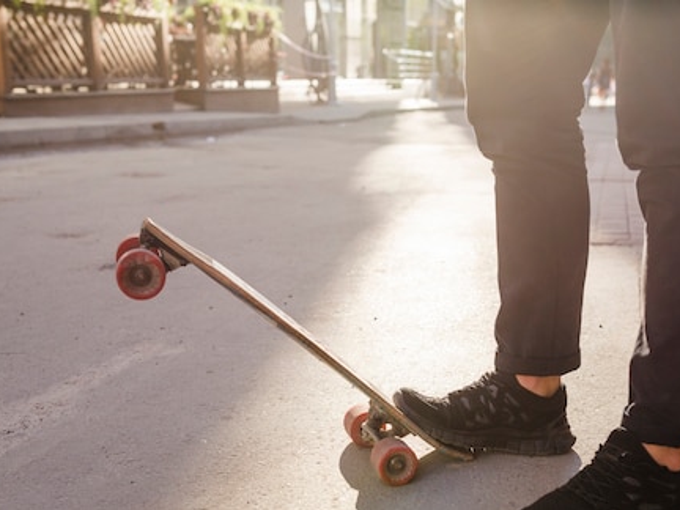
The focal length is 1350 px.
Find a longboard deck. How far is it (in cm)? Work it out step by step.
Pixel: (282, 323)
Edge pixels: (144, 222), (471, 458)
Span in pixels = √((471 - 144)² + (458 - 222)²) = 403 px
True span ≈ 58.9 cm
Distance = focal length × true span / span in pixels = 1350 × 58.9 / 403 = 197.3 cm
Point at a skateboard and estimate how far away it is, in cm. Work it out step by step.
Pixel: (356, 421)
Edge pixels: (133, 235), (469, 458)
Span in pixels = √((469 - 133)² + (458 - 235)²) = 403 px
True span ≈ 59.2 cm
Distance = focal length × true span / span in pixels = 1350 × 59.2 / 403 = 198.3 cm
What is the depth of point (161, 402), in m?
2.309
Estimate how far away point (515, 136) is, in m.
2.008
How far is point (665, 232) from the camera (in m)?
1.775
